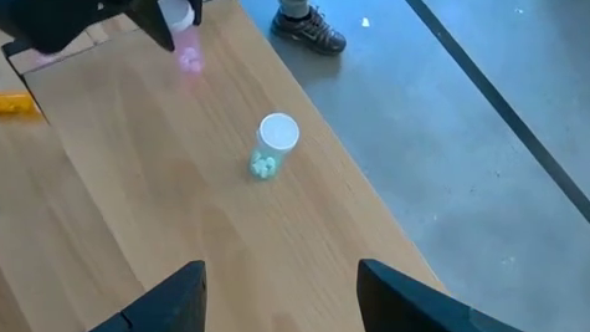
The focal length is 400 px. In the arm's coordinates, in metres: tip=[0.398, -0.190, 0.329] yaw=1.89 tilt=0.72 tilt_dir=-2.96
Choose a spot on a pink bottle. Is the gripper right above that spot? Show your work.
Pink bottle: at (174, 5)
Where the gripper would land: (234, 322)
Offset right in the picture ≈ -0.057 m
Offset up in the picture ≈ 0.245 m
Picture right, in the arm's axes = (cos(yaw), sin(yaw)) = (cos(1.89), sin(1.89)) = (-0.314, 0.949)
Picture up, in the arm's axes = (-sin(yaw), cos(yaw)) = (-0.949, -0.314)
Move = offset right × picture right + offset up × picture up = -0.057 × (-0.314, 0.949) + 0.245 × (-0.949, -0.314) = (-0.215, -0.131) m
New position = tip + move = (0.398, -0.190) + (-0.215, -0.131) = (0.183, -0.321) m
Distance to move = √((-0.215)² + (-0.131)²) = 0.252 m
Lined up (within 0.02 m)? 0.252 ≥ 0.02, so no
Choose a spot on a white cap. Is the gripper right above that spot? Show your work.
White cap: at (280, 131)
Where the gripper would land: (234, 322)
Offset right in the picture ≈ 0.023 m
Offset up in the picture ≈ 0.117 m
Picture right, in the arm's axes = (cos(yaw), sin(yaw)) = (cos(1.89), sin(1.89)) = (-0.314, 0.949)
Picture up, in the arm's axes = (-sin(yaw), cos(yaw)) = (-0.949, -0.314)
Move = offset right × picture right + offset up × picture up = 0.023 × (-0.314, 0.949) + 0.117 × (-0.949, -0.314) = (-0.118, -0.015) m
New position = tip + move = (0.398, -0.190) + (-0.118, -0.015) = (0.280, -0.205) m
Distance to move = √((-0.118)² + (-0.015)²) = 0.119 m
Lined up (within 0.02 m)? 0.119 ≥ 0.02, so no
